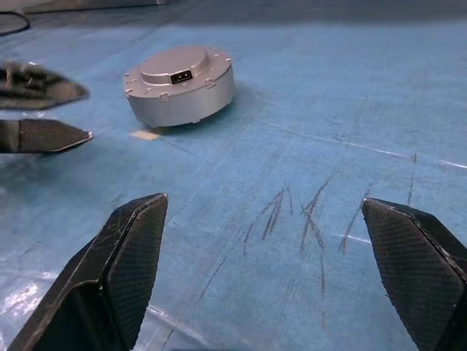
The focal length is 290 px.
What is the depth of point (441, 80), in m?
0.230
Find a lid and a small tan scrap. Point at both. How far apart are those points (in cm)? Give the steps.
Lid: at (182, 66), depth ≈ 21.8 cm
Small tan scrap: at (149, 134), depth ≈ 23.8 cm
Gap across the image ≈ 5.7 cm
Depth gap = 23.8 − 21.8 = 2.0 cm
Straight-line distance = √(gap across the image² + depth gap²) = √(5.7² + 2.0²) = 6.0 cm
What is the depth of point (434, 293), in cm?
6.7
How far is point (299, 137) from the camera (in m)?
0.202
